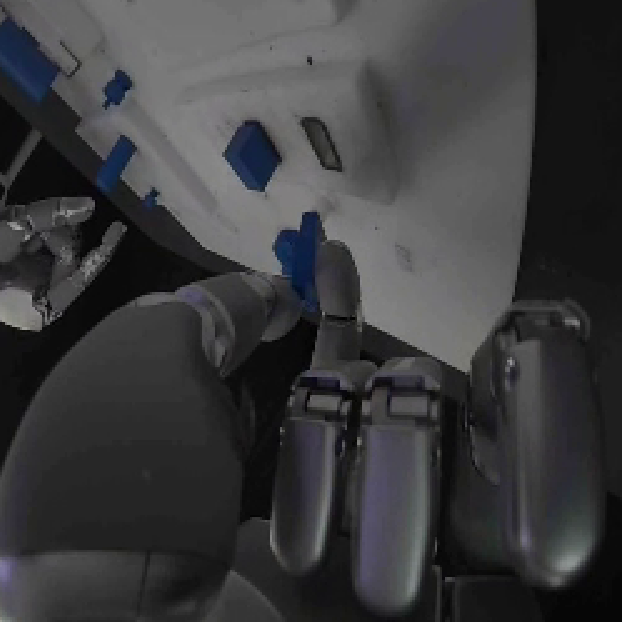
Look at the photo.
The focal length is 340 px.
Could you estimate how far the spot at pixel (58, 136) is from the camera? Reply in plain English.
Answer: Maybe 425 mm.
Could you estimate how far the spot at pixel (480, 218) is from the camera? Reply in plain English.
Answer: Maybe 124 mm.
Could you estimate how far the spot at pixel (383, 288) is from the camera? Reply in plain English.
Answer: Maybe 228 mm.
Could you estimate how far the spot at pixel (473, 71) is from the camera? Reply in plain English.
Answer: Maybe 81 mm.
